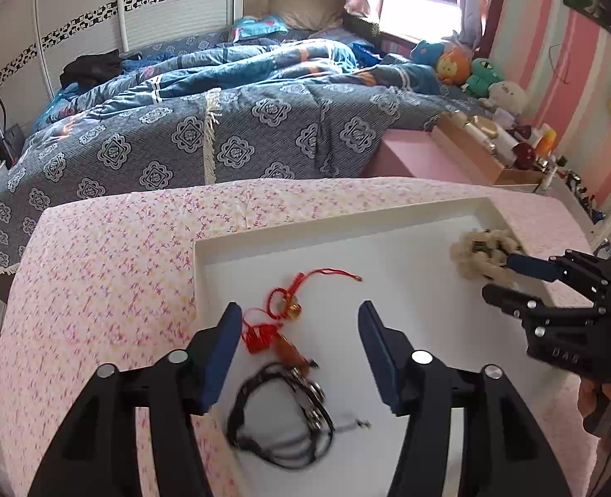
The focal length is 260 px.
Say the depth of the bed at (223,115). Answer in centimeters. Somewhere near 44.5cm.
Say which is more distant from the camera: point (376,160) or the white tray at (382,223). My answer is point (376,160).
Find the distance between point (427,89) and the camera. Answer in centimeters. That's 72.6cm.
Quick sanity check: point (97,293) more than 7cm out from the camera? Yes.
Find the depth of point (243,88). Answer in centimeters. Roughly 51.8cm from the viewpoint.
